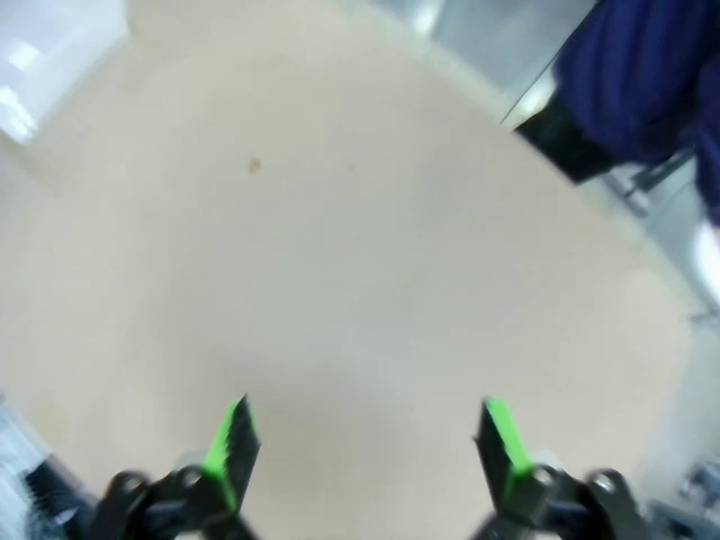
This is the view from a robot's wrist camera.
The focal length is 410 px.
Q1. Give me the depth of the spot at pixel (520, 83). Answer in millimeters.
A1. Depth: 1564 millimetres.

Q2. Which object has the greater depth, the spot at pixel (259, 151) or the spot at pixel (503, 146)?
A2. I'd go with the spot at pixel (503, 146).

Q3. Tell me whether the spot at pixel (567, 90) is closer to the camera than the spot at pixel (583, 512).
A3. nope

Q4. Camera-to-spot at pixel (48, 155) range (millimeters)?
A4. Maybe 331 millimetres.

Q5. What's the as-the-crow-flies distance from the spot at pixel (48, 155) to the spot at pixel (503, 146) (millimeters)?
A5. 514 millimetres or so.

